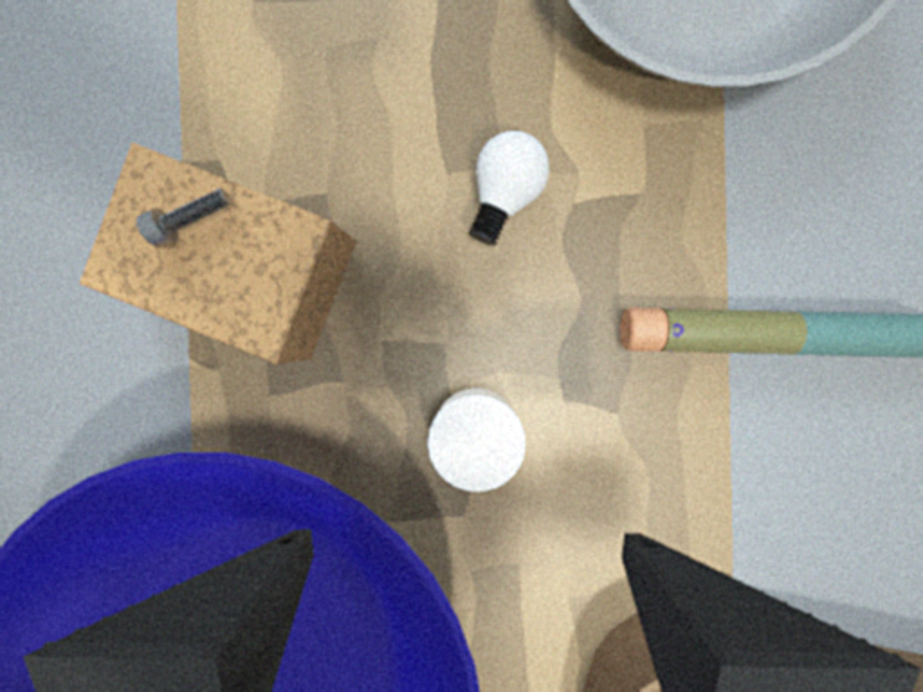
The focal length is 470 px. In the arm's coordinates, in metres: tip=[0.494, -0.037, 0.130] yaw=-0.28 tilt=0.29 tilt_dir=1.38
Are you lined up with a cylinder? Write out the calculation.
Cylinder: pixel (476, 440)
Going straight down, the gripper lands at: (470, 484)
Offset right in the picture ~ 0.002 m
Offset up in the picture ~ 0.015 m
Picture right, in the arm's axes = (cos(yaw), sin(yaw)) = (cos(-0.28), sin(-0.28)) = (0.961, -0.276)
Picture up, in the arm's axes = (-sin(yaw), cos(yaw)) = (0.276, 0.961)
Move = offset right * picture right + offset up * picture up = 0.002 * (0.961, -0.276) + 0.015 * (0.276, 0.961) = (0.006, 0.014) m
New position = tip + move = (0.494, -0.037) + (0.006, 0.014) = (0.500, -0.023) m
Distance to move = sqrt(0.006**2 + 0.014**2) = 0.015 m
Lined up (within 0.02 m)? 0.015 < 0.02, so yes
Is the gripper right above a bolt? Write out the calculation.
Bolt: pixel (170, 224)
Going straight down, the gripper lands at: (470, 484)
Offset right in the picture ~ -0.095 m
Offset up in the picture ~ 0.086 m
Picture right, in the arm's axes = (cos(yaw), sin(yaw)) = (cos(-0.28), sin(-0.28)) = (0.961, -0.276)
Picture up, in the arm's axes = (-sin(yaw), cos(yaw)) = (0.276, 0.961)
Move = offset right * picture right + offset up * picture up = -0.095 * (0.961, -0.276) + 0.086 * (0.276, 0.961) = (-0.068, 0.109) m
New position = tip + move = (0.494, -0.037) + (-0.068, 0.109) = (0.426, 0.072) m
Distance to move = sqrt((-0.068)**2 + 0.109**2) = 0.128 m
Lined up (within 0.02 m)? 0.128 >= 0.02, so no
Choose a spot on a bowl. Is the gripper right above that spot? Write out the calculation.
Bowl: pixel (210, 523)
Going straight down, the gripper lands at: (470, 484)
Offset right in the picture ~ -0.102 m
Offset up in the picture ~ -0.022 m
Picture right, in the arm's axes = (cos(yaw), sin(yaw)) = (cos(-0.28), sin(-0.28)) = (0.961, -0.276)
Picture up, in the arm's axes = (-sin(yaw), cos(yaw)) = (0.276, 0.961)
Move = offset right * picture right + offset up * picture up = -0.102 * (0.961, -0.276) + (-0.022) * (0.276, 0.961) = (-0.104, 0.007) m
New position = tip + move = (0.494, -0.037) + (-0.104, 0.007) = (0.390, -0.030) m
Distance to move = sqrt((-0.104)**2 + 0.007**2) = 0.104 m
Lined up (within 0.02 m)? 0.104 >= 0.02, so no
